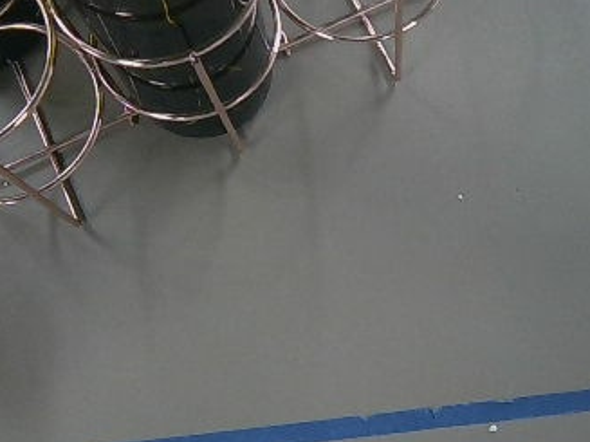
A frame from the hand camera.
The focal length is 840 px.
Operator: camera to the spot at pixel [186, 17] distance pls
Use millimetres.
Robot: 320 millimetres
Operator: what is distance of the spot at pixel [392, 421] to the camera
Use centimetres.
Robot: 39 centimetres
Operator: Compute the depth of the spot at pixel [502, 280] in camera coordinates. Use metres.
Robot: 0.40 metres
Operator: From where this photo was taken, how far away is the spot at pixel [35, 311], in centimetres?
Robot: 41 centimetres
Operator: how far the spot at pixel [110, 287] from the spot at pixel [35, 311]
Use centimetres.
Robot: 4 centimetres
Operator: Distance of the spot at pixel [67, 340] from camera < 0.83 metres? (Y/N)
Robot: Y
